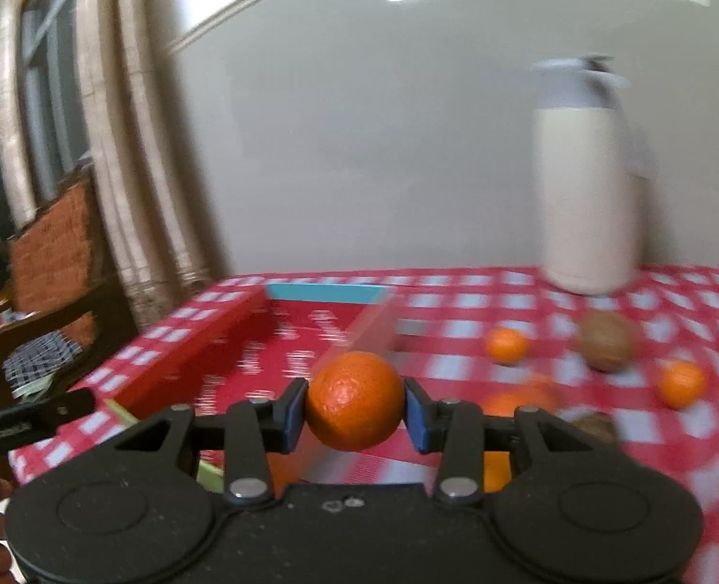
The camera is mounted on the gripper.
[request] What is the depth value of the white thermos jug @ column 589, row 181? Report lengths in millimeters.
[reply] around 290 mm
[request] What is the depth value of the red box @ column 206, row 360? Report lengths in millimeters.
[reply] around 331 mm
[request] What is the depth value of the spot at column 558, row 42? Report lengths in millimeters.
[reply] around 329 mm
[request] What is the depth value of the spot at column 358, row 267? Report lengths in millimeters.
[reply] around 609 mm
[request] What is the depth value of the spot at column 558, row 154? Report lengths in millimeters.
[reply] around 305 mm
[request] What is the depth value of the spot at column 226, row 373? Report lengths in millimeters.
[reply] around 345 mm
